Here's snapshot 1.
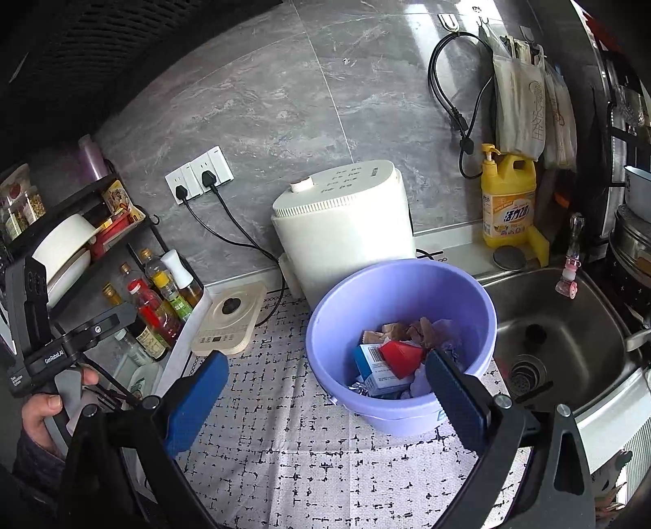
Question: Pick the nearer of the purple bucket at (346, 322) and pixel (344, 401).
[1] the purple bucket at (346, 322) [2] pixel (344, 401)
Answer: [2]

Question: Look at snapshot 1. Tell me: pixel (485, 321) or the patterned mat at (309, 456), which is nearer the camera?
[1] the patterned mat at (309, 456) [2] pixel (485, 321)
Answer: [2]

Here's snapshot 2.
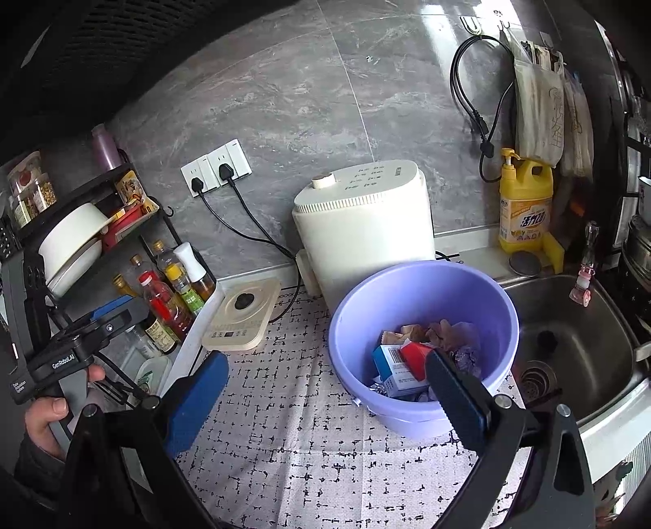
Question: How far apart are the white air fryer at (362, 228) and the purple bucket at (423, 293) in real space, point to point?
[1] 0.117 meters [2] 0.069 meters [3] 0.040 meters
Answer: [1]

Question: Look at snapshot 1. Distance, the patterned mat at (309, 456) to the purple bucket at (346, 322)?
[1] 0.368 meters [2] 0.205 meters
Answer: [2]

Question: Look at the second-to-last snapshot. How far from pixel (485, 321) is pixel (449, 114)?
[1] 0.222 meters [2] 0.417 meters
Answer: [2]

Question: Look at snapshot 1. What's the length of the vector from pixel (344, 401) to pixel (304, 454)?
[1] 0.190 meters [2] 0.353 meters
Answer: [1]

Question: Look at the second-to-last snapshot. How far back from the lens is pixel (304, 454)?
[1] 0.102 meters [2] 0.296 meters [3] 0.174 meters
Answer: [2]

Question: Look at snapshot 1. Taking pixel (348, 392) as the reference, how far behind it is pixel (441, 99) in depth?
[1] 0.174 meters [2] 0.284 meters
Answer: [1]

